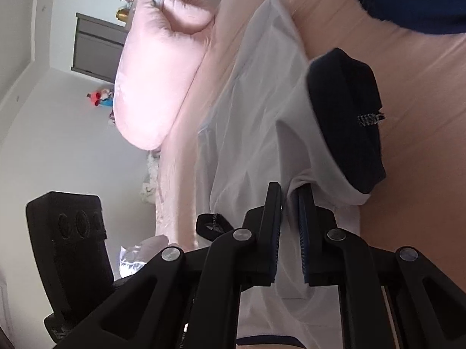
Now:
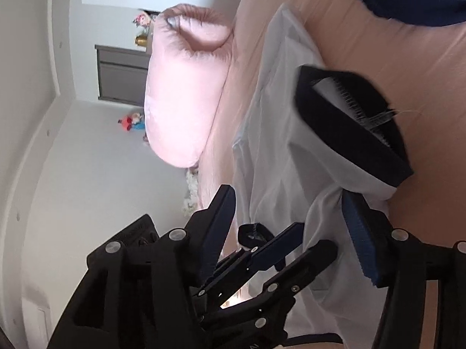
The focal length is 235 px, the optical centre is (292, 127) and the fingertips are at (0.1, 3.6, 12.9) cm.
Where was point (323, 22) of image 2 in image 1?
[312, 16]
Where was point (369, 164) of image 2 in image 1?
[347, 162]
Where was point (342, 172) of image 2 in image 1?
[321, 166]
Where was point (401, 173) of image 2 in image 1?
[376, 176]
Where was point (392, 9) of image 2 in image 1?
[388, 11]
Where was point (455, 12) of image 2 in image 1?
[453, 23]
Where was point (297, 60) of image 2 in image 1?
[278, 51]
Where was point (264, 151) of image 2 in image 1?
[230, 140]
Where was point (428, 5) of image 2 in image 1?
[426, 12]
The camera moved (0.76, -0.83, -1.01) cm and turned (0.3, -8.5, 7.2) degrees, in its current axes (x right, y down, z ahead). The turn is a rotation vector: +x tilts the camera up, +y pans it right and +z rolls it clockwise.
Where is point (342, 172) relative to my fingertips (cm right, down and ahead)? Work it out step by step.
Same point in image 1: (321, 166)
Lens distortion: small
Without the rotation = (321, 166) rotated by (-0.3, 8.5, -7.2) degrees = (362, 162)
Parallax in x = 362 − 342 = 20 px
Pixels from centre = 362 − 292 = 70 px
Depth = (focal length × move right − pixels from centre × move ahead) ÷ parallax = (235 × 0.76 − 70 × (-1.01)) ÷ 20 = (178.6 − (-70.7)) ÷ 20 = 249.3 ÷ 20 = 12.5 cm
Right of the camera ≈ 2.8 cm
Down from the camera ≈ 2.5 cm
Offset = (right, down, depth) − fingertips = (2.8, 2.5, 12.5) − (0.1, 3.6, 12.9) = (2.7, -1.1, -0.4) cm
Between the fingers? maybe
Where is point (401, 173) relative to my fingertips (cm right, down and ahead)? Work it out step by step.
Same point in image 1: (376, 176)
Lens distortion: too large to triangulate
Depth ≈ 11.9 cm
Right of the camera ≈ 6.1 cm
Down from the camera ≈ 2.6 cm
Offset = (right, down, depth) − fingertips = (6.1, 2.6, 11.9) − (0.1, 3.6, 12.9) = (6.0, -1.0, -1.0) cm
Between the fingers? no
